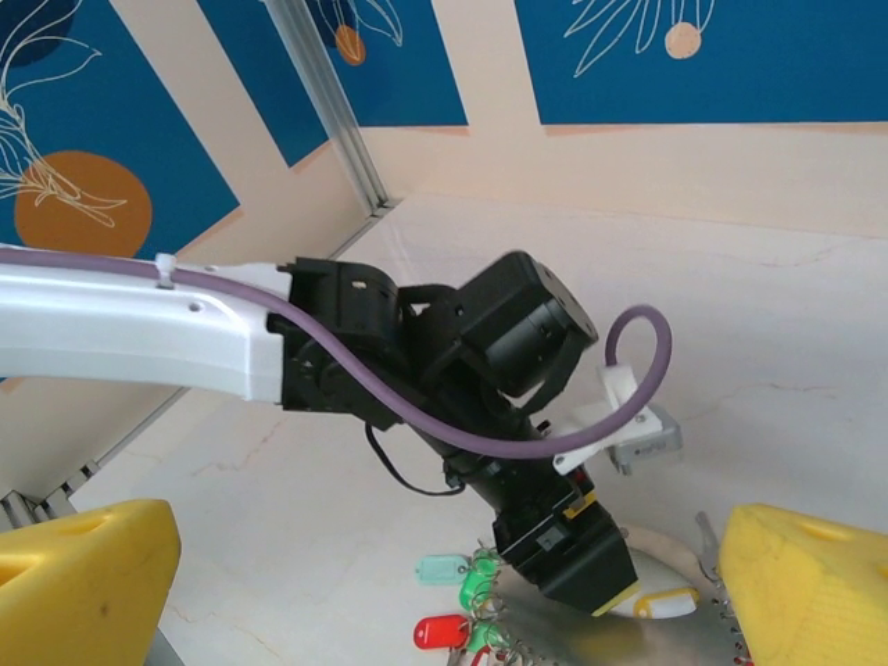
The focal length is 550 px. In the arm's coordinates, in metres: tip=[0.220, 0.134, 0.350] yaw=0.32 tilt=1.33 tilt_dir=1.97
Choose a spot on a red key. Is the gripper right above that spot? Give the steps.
Red key: pixel (448, 632)
Where the gripper would land: below the image
Error right in the image ≈ -0.107 m
Error up in the image ≈ 0.112 m
Image right, in the arm's axes = (cos(yaw), sin(yaw)) = (cos(0.32), sin(0.32)) = (0.949, 0.315)
Image up, in the arm's axes = (-sin(yaw), cos(yaw)) = (-0.315, 0.949)
Move = error right · image right + error up · image up = -0.107 · (0.949, 0.315) + 0.112 · (-0.315, 0.949) = (-0.137, 0.073) m
New position = tip + move = (0.220, 0.134) + (-0.137, 0.073) = (0.083, 0.207) m
Length of the move = √((-0.137)² + 0.073²) = 0.155 m
Lined up (within 0.02 m)? 0.155 ≥ 0.02, so no
